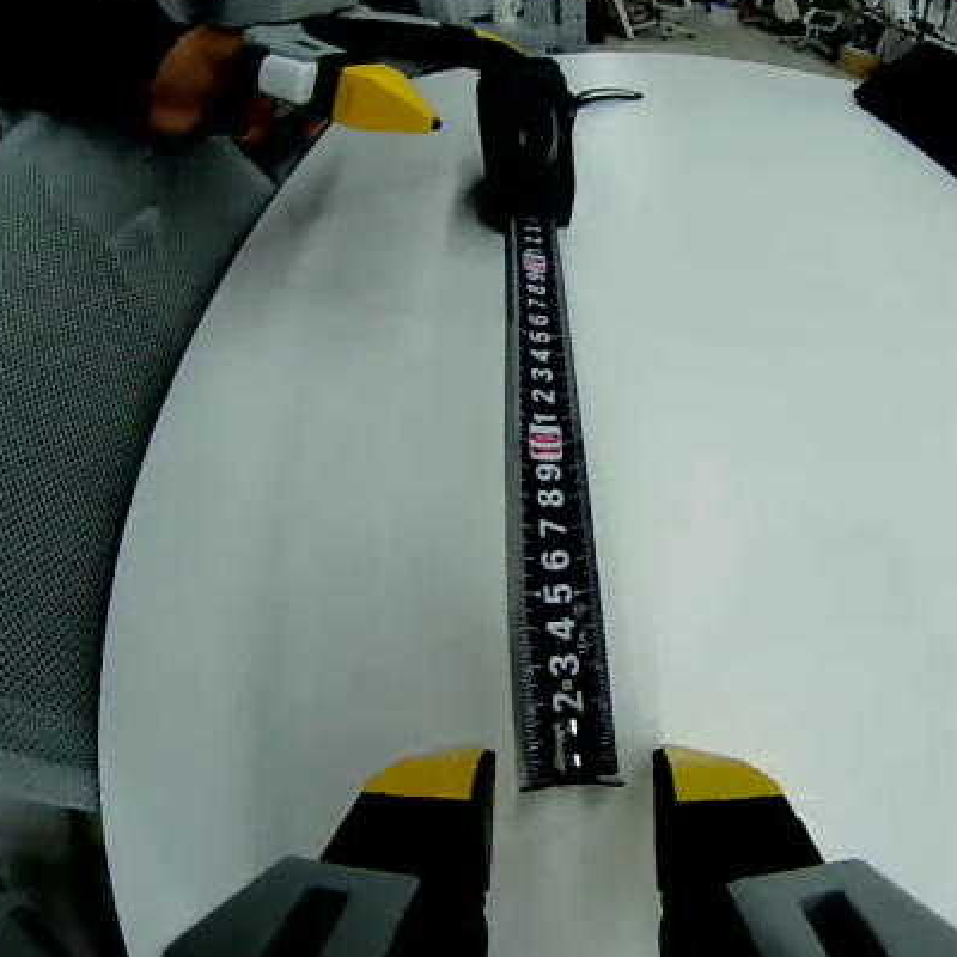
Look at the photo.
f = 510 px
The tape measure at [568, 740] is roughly 2cm across.
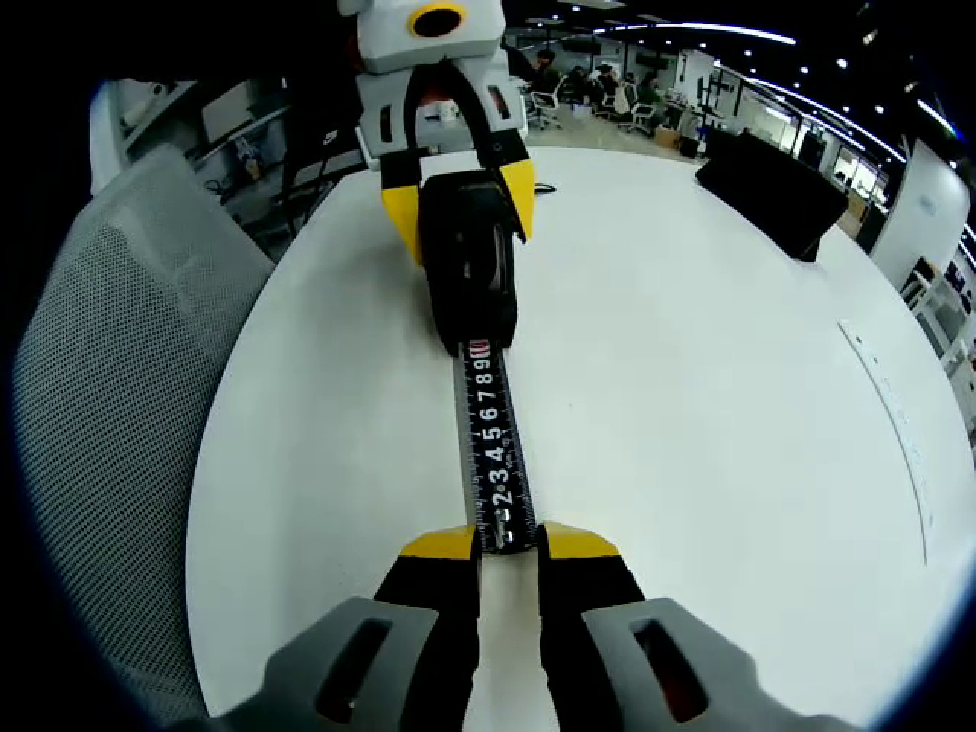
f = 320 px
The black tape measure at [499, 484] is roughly 2cm across.
